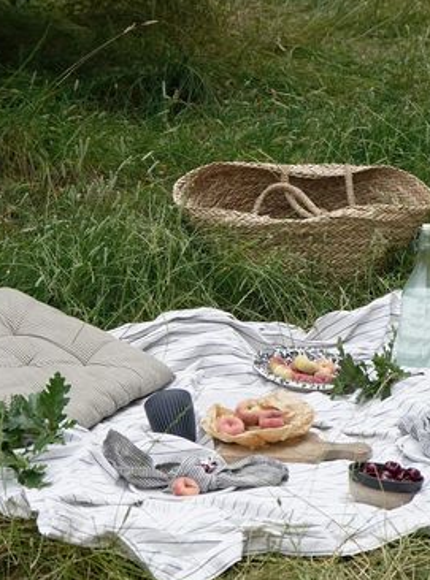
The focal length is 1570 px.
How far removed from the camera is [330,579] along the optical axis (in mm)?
3344

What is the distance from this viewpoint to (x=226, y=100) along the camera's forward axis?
6.33m

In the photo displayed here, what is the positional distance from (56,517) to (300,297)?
5.66 feet

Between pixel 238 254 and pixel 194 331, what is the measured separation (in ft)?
1.41

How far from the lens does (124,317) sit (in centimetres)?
486

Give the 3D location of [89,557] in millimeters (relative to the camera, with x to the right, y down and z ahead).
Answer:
(-273, 582, 3444)

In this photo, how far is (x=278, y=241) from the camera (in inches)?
198

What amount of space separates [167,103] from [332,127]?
26.4 inches

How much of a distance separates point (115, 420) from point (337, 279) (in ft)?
3.82

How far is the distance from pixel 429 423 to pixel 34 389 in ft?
3.44

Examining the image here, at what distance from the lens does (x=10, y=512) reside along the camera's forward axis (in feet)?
11.8

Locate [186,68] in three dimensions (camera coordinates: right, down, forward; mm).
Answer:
(-116, -895, 6355)

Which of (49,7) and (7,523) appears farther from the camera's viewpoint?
(49,7)

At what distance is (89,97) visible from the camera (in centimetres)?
625

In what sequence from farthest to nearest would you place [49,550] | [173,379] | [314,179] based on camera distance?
[314,179]
[173,379]
[49,550]

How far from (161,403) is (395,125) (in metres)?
2.21

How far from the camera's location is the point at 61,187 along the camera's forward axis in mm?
5502

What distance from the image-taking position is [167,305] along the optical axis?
4.88m

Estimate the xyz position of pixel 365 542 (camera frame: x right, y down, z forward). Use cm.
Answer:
(34, 56, 350)

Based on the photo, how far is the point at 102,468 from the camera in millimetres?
3823

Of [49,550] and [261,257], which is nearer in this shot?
[49,550]

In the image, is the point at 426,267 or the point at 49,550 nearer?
the point at 49,550

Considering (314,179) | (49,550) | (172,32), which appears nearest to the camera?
(49,550)
